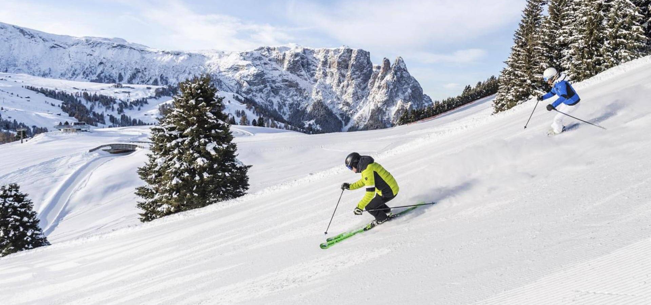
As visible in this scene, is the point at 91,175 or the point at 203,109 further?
the point at 91,175

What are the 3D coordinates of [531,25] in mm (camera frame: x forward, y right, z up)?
(37688, 23351, 14434)

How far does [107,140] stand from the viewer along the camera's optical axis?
72.4 meters

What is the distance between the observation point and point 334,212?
847 cm

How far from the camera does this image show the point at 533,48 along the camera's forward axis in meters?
30.5

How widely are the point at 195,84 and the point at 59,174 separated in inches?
1511

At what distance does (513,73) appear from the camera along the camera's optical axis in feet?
111

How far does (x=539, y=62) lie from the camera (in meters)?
30.2

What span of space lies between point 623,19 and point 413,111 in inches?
2087

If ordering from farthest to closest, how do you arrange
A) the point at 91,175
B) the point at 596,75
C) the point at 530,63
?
the point at 91,175
the point at 530,63
the point at 596,75

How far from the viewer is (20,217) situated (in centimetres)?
2292

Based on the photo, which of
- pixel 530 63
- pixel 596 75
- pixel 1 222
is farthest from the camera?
pixel 530 63

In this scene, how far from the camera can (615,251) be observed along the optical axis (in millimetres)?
3912

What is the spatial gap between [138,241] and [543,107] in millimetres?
17975

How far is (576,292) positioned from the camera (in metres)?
3.46

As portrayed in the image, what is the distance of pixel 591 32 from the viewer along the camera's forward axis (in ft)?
81.0

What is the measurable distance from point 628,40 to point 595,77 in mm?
9729

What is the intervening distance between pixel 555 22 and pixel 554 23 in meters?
0.29

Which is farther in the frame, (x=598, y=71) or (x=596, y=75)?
(x=598, y=71)

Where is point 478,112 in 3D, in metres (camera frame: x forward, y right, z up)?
(62.03, 28.50, 7.43)

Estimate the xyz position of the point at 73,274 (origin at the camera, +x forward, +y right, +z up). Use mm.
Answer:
(10438, -7904, -3827)

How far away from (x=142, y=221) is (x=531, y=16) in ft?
146
